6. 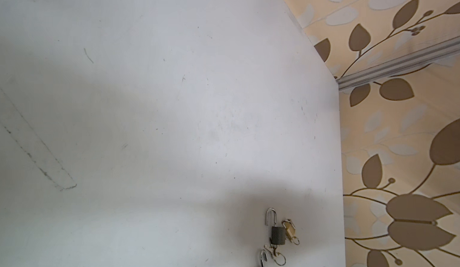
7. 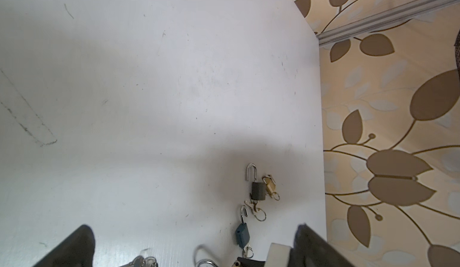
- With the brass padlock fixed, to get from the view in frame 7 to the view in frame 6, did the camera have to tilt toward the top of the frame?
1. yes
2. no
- 1
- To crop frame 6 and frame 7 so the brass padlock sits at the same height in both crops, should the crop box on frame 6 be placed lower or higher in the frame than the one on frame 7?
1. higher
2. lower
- 2
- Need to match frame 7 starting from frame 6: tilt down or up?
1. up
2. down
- 2
